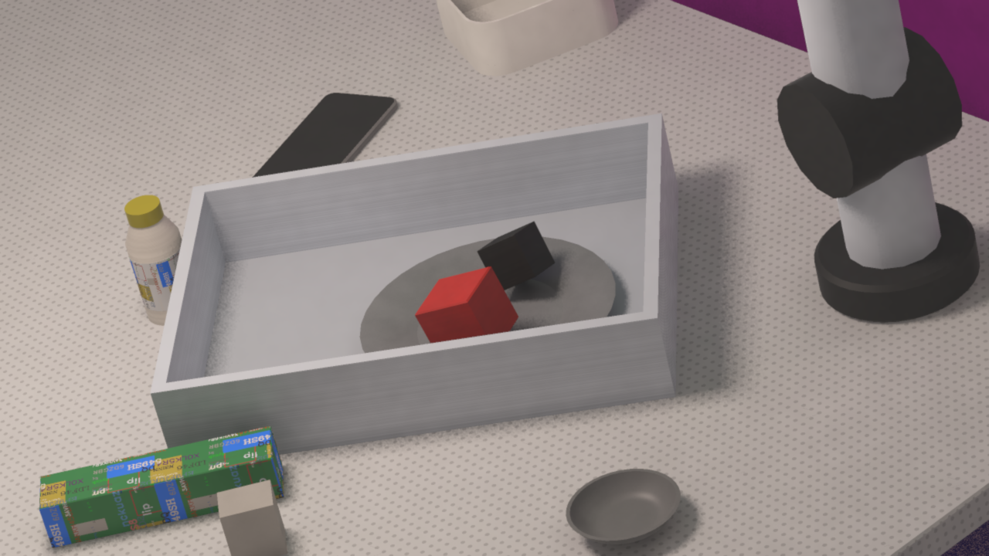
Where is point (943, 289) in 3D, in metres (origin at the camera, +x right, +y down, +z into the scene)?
(0.347, 0.009, 3.013)

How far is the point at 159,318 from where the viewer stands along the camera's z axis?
3240 millimetres

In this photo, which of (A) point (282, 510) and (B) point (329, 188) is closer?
(A) point (282, 510)

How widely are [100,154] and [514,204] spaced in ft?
1.479

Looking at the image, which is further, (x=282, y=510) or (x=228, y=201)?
(x=228, y=201)

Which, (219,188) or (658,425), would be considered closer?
(658,425)

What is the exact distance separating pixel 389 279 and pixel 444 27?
0.396 metres

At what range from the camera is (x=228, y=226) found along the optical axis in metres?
3.280

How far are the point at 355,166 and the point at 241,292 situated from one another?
0.142 metres

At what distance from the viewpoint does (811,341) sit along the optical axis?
3.026 metres

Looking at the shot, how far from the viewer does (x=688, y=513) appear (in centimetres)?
287.5

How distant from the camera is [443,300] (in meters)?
3.066

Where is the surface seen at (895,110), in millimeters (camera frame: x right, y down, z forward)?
(302, -127, 2943)

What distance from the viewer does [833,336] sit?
302.6cm

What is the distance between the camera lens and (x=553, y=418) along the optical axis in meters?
3.013

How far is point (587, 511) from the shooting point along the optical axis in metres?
2.890

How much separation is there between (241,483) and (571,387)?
26.4 centimetres

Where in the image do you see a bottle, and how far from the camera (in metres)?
(152, 253), 3.203 metres
